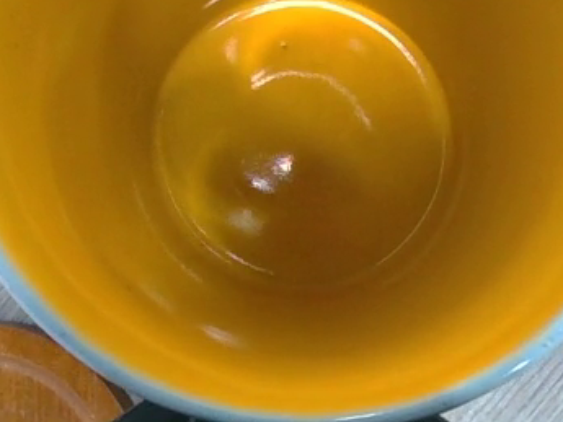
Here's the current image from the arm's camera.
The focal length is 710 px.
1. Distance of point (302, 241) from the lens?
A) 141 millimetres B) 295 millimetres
A
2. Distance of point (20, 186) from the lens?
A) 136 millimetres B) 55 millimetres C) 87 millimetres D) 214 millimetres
C
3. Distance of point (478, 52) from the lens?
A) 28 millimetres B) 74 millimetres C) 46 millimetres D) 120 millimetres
D
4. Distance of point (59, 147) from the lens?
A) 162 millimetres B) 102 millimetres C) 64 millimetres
B
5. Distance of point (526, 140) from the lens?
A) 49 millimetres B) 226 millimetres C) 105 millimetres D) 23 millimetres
C
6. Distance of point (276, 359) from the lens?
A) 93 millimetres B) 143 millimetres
A
